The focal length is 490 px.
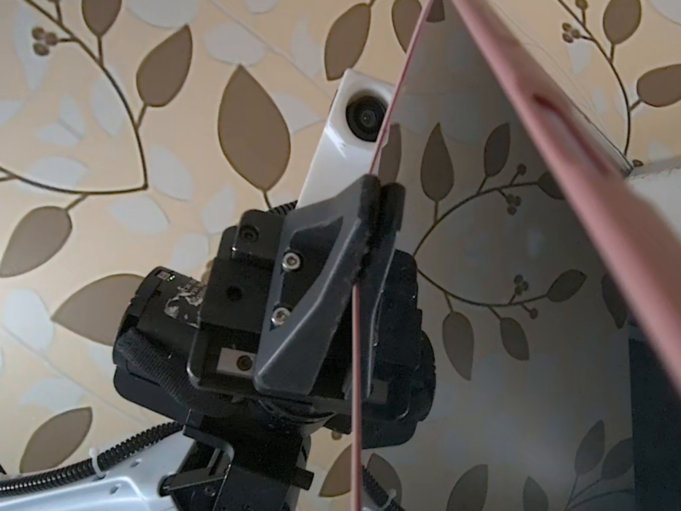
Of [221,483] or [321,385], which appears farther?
[221,483]

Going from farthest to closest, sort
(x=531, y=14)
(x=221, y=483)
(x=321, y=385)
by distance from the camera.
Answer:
(x=531, y=14), (x=221, y=483), (x=321, y=385)

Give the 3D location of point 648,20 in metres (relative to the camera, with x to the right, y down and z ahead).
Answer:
(0.346, -0.243, 0.539)

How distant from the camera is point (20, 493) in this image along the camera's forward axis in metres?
0.33

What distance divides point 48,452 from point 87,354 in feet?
0.44

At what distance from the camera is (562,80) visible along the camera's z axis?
710 mm

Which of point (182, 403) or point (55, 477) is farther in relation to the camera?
point (55, 477)

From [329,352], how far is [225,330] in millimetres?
48

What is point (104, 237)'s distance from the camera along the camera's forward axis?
69.2 centimetres

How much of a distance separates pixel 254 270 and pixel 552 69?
648 mm

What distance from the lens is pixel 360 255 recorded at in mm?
160

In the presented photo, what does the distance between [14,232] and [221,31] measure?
360 millimetres

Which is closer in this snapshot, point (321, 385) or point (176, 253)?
point (321, 385)

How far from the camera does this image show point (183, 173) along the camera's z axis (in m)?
0.70

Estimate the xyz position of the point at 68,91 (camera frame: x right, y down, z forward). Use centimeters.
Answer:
(-33.8, -18.9, 68.9)

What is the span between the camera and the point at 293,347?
0.600 feet

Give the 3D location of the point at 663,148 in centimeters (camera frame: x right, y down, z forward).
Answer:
(45.3, -13.9, 65.6)

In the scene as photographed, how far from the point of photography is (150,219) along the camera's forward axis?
0.70 meters

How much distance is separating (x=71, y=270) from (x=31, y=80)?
0.22m

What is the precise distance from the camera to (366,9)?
736 mm

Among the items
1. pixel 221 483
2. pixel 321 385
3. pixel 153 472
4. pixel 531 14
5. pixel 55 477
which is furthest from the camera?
pixel 531 14

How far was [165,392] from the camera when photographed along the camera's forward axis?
0.929ft

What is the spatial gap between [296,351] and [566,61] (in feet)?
2.15
